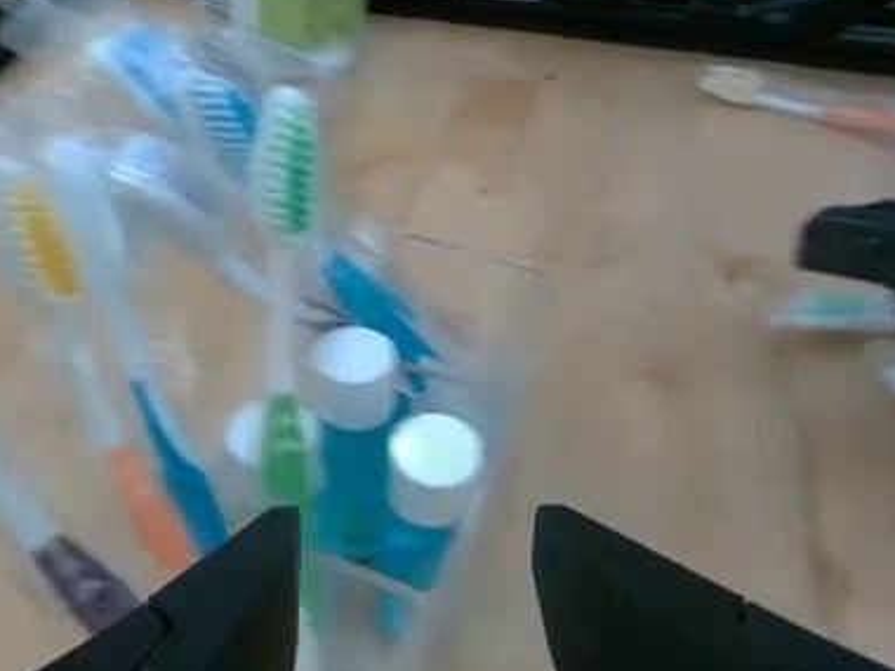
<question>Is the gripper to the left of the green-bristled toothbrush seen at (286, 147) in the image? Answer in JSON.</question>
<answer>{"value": false}</answer>
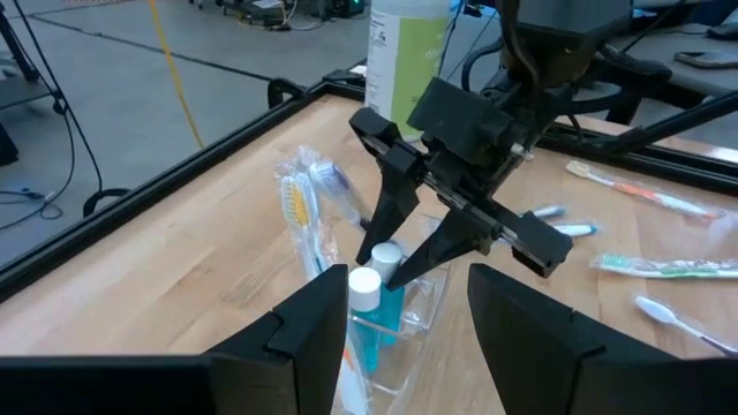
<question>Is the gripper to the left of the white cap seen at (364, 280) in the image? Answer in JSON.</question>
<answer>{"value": false}</answer>
